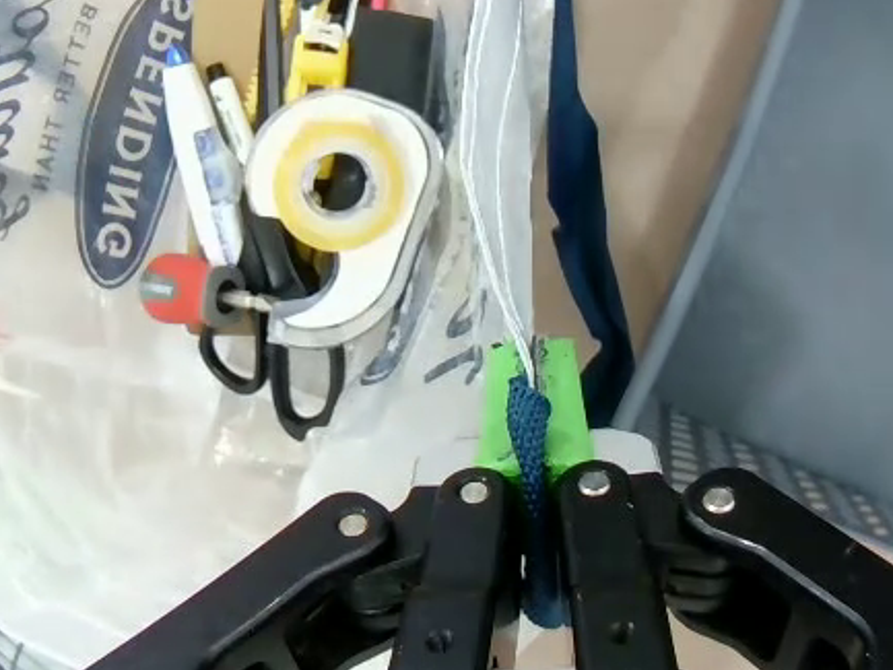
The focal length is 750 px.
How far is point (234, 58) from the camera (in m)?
0.245
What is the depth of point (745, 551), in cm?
8.5
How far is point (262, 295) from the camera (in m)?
0.232
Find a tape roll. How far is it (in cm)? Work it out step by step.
Location: (324, 229)
Edges: (340, 120), (340, 252)
Size in pixels = 252 - 120 = 132 px
Real size ≈ 3.9 cm
Depth = focal length × real size / size in pixels = 750 × 3.9 / 132 = 22.2 cm
